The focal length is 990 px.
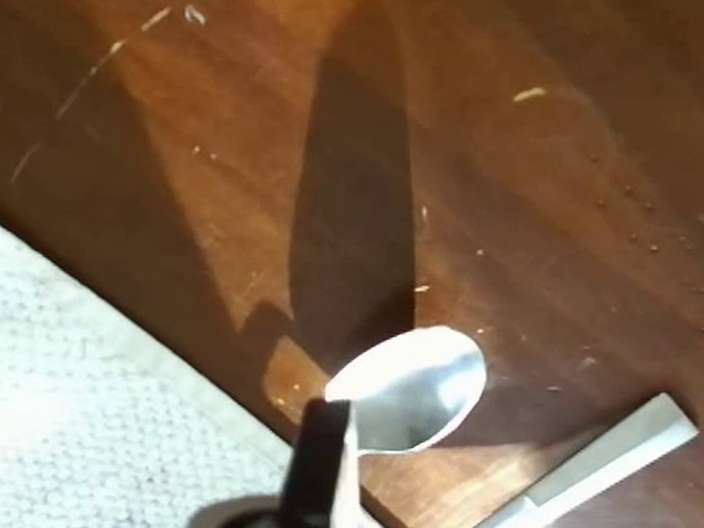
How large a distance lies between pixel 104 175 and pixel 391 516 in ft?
0.431

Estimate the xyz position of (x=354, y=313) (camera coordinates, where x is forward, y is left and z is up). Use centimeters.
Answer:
(26.2, -0.1, -1.3)

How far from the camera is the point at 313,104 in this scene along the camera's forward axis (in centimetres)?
23.4

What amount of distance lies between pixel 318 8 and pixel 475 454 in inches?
5.27

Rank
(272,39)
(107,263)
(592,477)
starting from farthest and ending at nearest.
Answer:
(592,477), (107,263), (272,39)

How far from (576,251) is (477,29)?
6.2 centimetres

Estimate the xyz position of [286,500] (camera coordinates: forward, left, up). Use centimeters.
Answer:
(12.5, 0.8, -3.0)

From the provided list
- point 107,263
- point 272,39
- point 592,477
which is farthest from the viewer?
point 592,477

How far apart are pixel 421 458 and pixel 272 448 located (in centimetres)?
4.3

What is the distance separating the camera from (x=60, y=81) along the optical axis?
9.30 inches

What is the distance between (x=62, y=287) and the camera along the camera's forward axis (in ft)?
0.859

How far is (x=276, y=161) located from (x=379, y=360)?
59mm

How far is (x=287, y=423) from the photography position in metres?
0.283

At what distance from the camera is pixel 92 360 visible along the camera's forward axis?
0.269m

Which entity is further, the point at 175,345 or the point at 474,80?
the point at 175,345

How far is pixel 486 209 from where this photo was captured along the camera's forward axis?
24.4 cm

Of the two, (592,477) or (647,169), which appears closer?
(647,169)

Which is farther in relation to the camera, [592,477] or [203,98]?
[592,477]

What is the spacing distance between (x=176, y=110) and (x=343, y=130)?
3.9 cm

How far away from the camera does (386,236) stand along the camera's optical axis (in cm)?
24.9

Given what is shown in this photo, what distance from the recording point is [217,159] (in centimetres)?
24.2

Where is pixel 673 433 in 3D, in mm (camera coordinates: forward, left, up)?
(271, -91, -48)

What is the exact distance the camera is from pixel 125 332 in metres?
0.268
